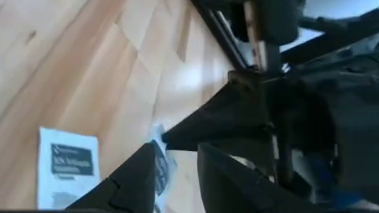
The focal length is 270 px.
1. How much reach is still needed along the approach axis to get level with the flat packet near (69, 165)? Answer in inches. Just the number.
2.6
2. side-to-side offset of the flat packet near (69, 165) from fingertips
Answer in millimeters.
69 left
